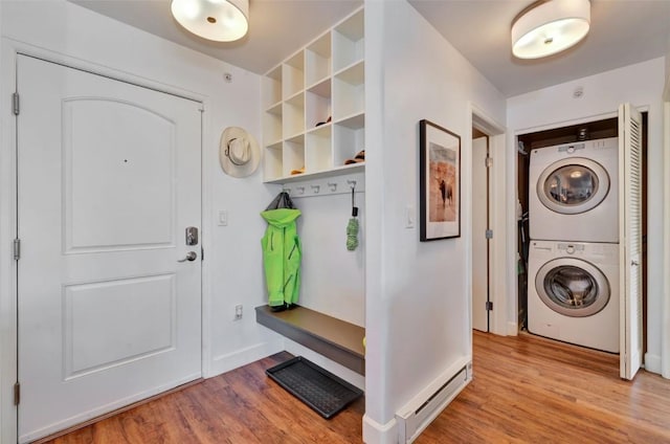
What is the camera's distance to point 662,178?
84.4 inches

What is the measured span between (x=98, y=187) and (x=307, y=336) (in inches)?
62.1

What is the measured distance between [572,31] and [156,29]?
2468mm

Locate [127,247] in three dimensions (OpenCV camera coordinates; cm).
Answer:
(-130, 16, 185)

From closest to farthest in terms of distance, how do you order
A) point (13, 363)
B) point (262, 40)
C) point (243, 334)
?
point (13, 363)
point (262, 40)
point (243, 334)

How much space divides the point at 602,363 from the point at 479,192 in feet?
5.58

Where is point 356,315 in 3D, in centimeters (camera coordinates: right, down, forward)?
(15, 68, 213)

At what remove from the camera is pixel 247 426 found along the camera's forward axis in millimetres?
1664

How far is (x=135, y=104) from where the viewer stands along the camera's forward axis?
1873 mm

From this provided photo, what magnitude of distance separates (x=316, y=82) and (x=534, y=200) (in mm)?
2394

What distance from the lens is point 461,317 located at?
2.12 meters

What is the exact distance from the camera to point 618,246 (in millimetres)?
2486

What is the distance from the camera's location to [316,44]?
2031 mm

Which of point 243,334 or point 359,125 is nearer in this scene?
point 359,125

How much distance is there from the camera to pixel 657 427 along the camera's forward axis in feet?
5.32

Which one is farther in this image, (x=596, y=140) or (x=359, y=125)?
(x=596, y=140)

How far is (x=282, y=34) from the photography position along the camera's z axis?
1937 mm

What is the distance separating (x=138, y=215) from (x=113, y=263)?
1.06ft

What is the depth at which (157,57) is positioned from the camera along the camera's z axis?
196 cm

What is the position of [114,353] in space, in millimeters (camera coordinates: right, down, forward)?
(-1343, 801, 1805)

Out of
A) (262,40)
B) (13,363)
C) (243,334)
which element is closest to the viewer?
(13,363)

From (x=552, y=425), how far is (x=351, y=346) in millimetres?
1187

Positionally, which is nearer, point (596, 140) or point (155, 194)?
point (155, 194)
